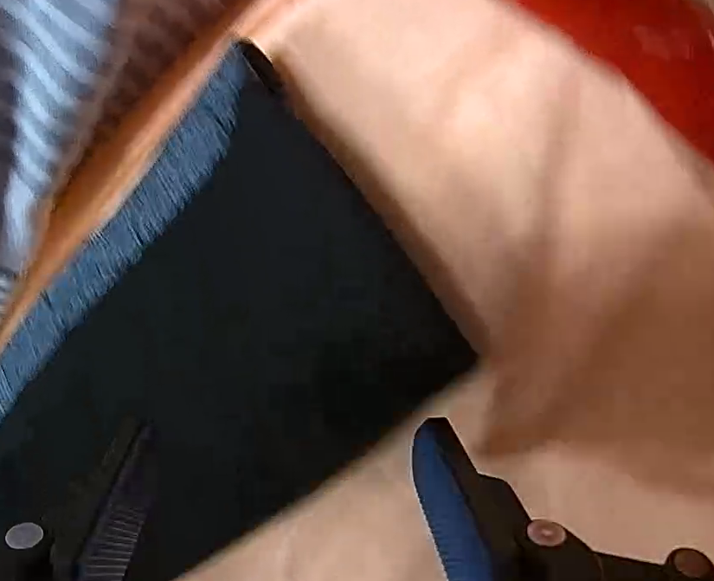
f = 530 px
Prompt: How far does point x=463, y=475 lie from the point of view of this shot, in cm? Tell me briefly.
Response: Point x=463, y=475 sits 9.8 cm from the camera.

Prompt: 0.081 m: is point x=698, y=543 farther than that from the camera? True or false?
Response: True

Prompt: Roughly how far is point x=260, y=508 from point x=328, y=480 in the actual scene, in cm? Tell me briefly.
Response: Between point x=260, y=508 and point x=328, y=480, the distance is 3.0 cm.

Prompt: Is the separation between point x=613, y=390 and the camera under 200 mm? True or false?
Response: True

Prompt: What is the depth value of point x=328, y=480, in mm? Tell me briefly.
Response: In this image, the depth of point x=328, y=480 is roughly 163 mm.

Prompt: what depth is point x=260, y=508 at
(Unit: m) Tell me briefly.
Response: Point x=260, y=508 lies at roughly 0.173 m from the camera.

